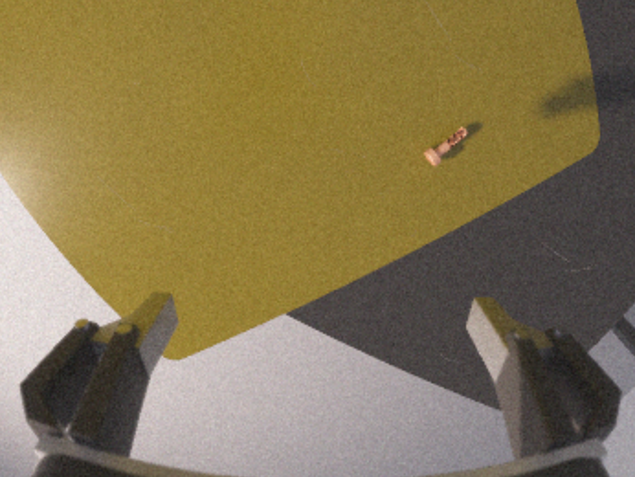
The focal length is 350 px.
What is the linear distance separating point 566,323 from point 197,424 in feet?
5.53

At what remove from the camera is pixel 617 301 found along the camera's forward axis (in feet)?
1.10

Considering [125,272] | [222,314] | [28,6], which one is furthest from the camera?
[222,314]

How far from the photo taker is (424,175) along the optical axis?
216 millimetres

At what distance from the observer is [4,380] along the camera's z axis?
4.082ft

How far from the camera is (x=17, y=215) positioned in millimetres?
876

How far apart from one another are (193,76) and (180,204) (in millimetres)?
77

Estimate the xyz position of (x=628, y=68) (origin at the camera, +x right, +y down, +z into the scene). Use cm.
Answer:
(25.9, -14.2, 18.8)

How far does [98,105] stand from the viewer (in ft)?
0.54

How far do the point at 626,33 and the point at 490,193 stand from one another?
0.19 m

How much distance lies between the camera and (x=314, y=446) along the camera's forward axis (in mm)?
1737

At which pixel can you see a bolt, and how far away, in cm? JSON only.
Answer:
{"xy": [443, 147], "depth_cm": 19.9}

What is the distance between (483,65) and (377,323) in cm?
20.5

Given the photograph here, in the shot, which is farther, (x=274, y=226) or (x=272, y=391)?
(x=272, y=391)

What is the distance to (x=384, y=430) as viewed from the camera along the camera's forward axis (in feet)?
5.72

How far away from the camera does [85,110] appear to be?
16.5 cm

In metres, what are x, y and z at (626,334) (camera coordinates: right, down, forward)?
(1.792, 0.551, 1.438)
